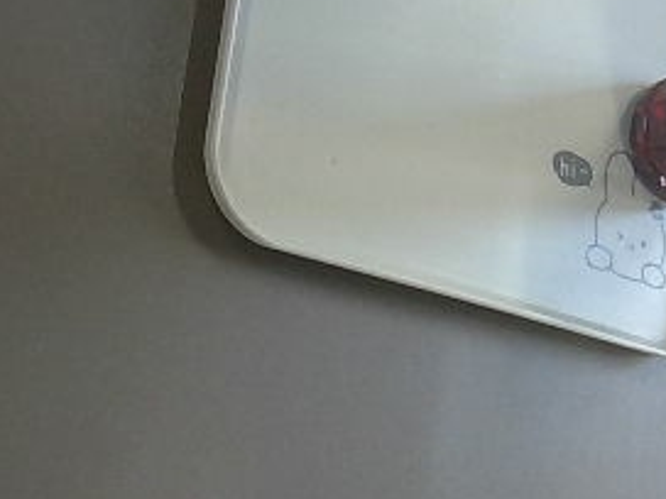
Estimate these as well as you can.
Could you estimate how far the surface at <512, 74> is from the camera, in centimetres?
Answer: 53.0 centimetres
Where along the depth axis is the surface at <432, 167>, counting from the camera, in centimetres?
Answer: 49.4 centimetres
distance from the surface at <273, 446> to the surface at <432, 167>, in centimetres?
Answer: 14.3 centimetres
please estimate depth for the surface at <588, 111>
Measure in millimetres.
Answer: 560 millimetres
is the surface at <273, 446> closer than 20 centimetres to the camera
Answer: No
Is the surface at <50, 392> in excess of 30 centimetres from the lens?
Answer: Yes
